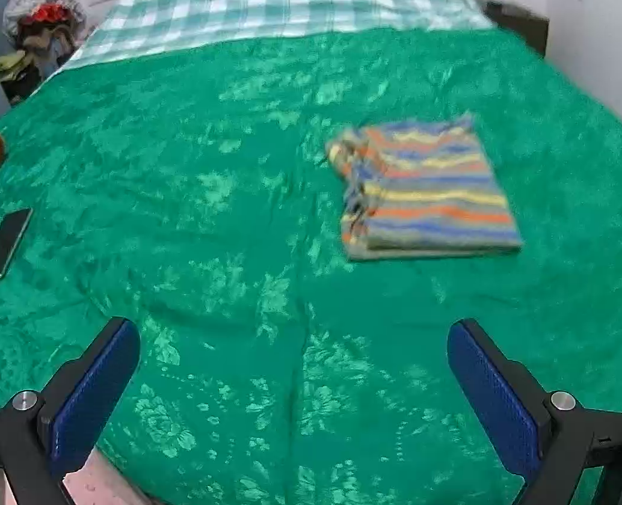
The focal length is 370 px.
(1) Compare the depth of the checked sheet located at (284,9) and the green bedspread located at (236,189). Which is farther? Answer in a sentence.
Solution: It would be the checked sheet.
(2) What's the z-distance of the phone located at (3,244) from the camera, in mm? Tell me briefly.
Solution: Around 439 millimeters.
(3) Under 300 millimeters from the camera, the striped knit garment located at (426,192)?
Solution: No
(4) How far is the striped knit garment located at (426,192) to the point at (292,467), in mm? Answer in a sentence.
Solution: My estimate is 337 millimeters.
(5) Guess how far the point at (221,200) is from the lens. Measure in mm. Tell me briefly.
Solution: Roughly 463 millimeters from the viewpoint.
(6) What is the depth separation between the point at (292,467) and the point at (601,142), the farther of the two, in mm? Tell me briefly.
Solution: About 232 millimeters further away.
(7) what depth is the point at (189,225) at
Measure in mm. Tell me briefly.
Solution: Around 435 millimeters.
